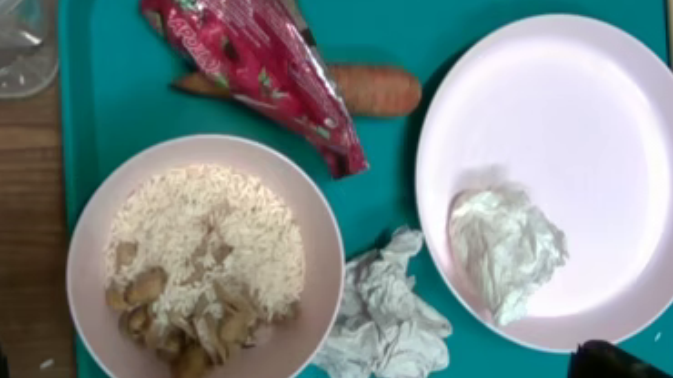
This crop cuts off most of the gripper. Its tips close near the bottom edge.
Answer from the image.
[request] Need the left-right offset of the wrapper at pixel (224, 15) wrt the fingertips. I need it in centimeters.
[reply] left: 3.1 centimeters
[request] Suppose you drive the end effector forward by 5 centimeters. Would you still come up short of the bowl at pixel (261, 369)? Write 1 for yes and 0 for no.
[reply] 1
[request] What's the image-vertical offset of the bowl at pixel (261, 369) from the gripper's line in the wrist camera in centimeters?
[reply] down: 13.6 centimeters
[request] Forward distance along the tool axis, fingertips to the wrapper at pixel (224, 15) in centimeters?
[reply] 21.2 centimeters
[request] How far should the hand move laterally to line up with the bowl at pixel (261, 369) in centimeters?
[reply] left: 1.3 centimeters
